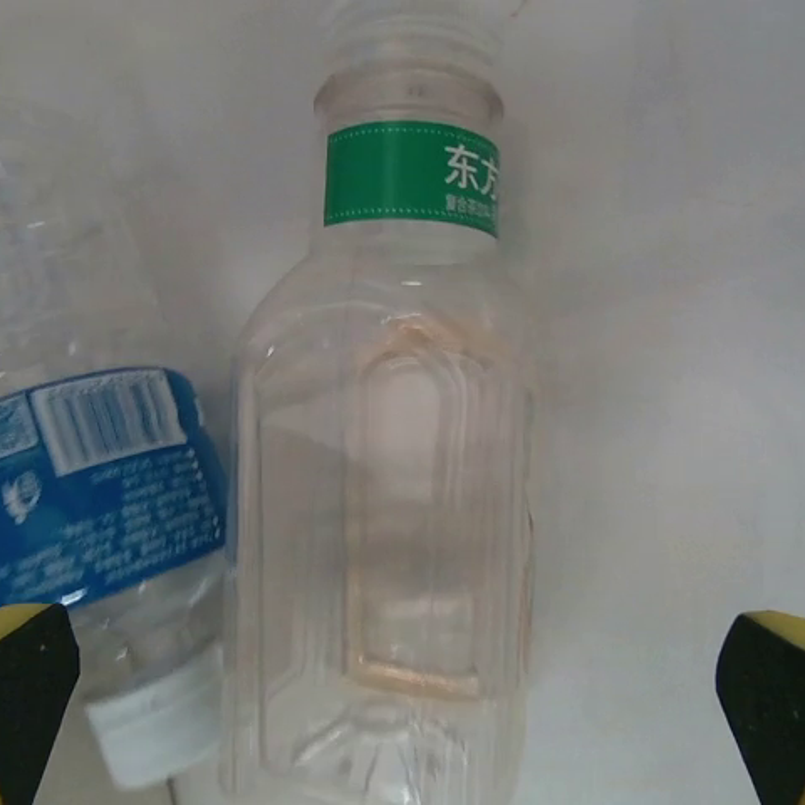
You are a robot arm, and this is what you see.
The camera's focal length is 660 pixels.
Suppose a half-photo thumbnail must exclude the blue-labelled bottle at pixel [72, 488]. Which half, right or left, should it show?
right
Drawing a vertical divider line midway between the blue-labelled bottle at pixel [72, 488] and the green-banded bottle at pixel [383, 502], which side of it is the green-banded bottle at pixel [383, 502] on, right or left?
right
